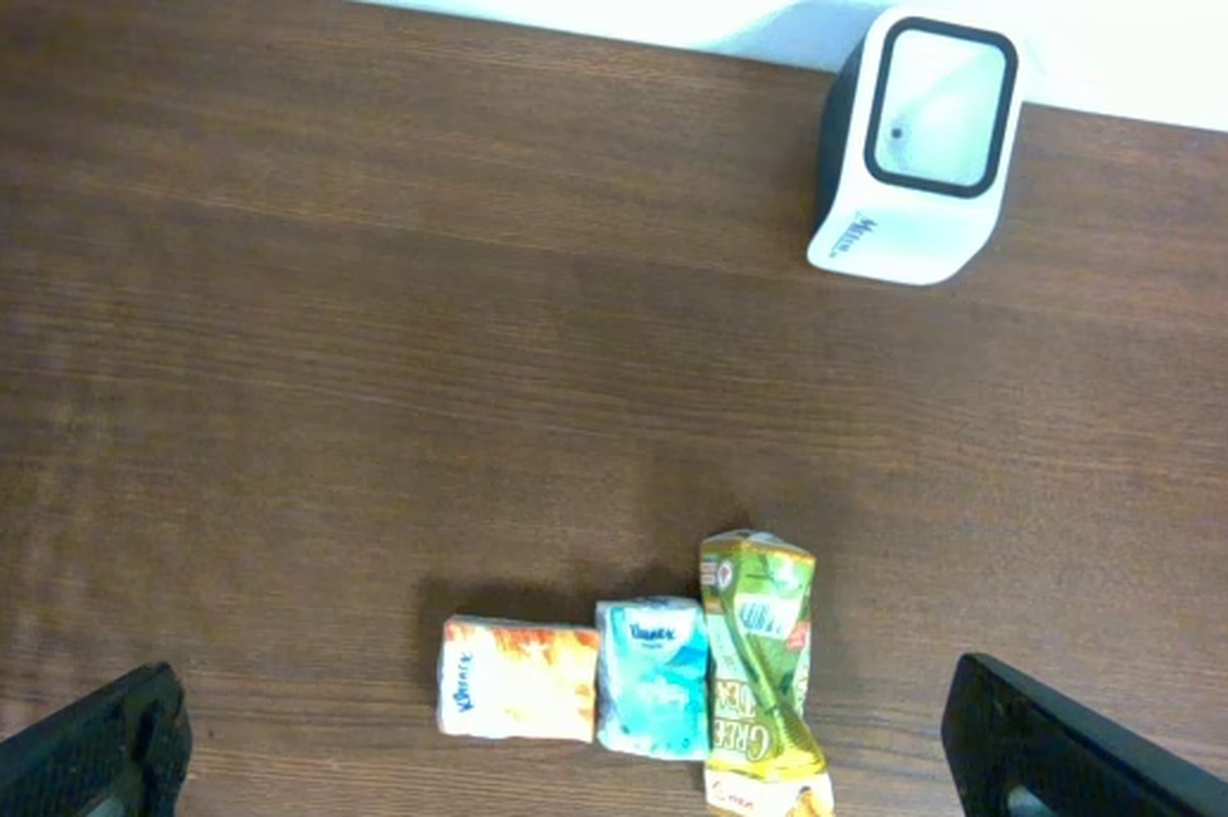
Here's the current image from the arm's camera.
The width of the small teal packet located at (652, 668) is 5 centimetres.
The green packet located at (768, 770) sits 35 centimetres from the camera.
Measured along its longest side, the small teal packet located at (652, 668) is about 7 centimetres.
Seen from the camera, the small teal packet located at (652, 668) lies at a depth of 37 centimetres.
